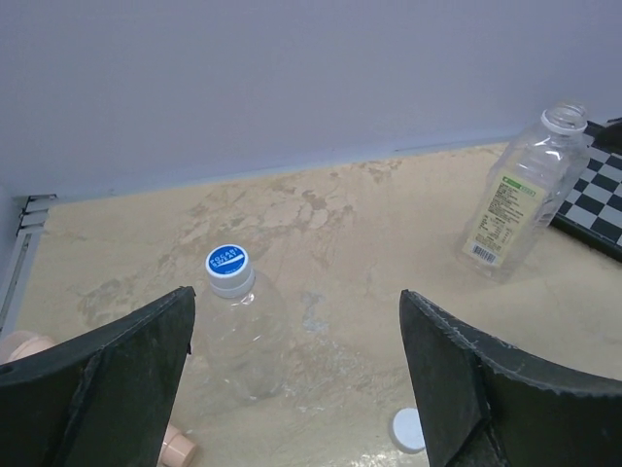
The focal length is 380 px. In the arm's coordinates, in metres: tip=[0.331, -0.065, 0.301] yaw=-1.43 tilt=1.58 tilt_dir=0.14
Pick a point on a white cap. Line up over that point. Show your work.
White cap: pixel (227, 263)
Where the gripper would land: (306, 465)
Gap right in the picture ~ -0.051 m
Gap up in the picture ~ 0.077 m
Picture right, in the arm's axes = (cos(yaw), sin(yaw)) = (cos(-1.43), sin(-1.43)) = (0.140, -0.990)
Picture up, in the arm's axes = (-sin(yaw), cos(yaw)) = (0.990, 0.140)
Move = gap right * picture right + gap up * picture up = -0.051 * (0.140, -0.990) + 0.077 * (0.990, 0.140) = (0.069, 0.061) m
New position = tip + move = (0.331, -0.065) + (0.069, 0.061) = (0.400, -0.004) m
Distance to move = sqrt(0.069**2 + 0.061**2) = 0.092 m
Lined up to begin with (within 0.02 m)? 0.092 >= 0.02, so no
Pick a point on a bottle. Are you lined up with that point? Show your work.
Bottle: pixel (536, 172)
Where the gripper would land: (306, 465)
Gap right in the picture ~ 0.233 m
Gap up in the picture ~ 0.221 m
Picture right, in the arm's axes = (cos(yaw), sin(yaw)) = (cos(-1.43), sin(-1.43)) = (0.140, -0.990)
Picture up, in the arm's axes = (-sin(yaw), cos(yaw)) = (0.990, 0.140)
Move = gap right * picture right + gap up * picture up = 0.233 * (0.140, -0.990) + 0.221 * (0.990, 0.140) = (0.251, -0.200) m
New position = tip + move = (0.331, -0.065) + (0.251, -0.200) = (0.582, -0.265) m
Distance to move = sqrt(0.251**2 + (-0.200)**2) = 0.321 m
Lined up (within 0.02 m)? 0.321 >= 0.02, so no
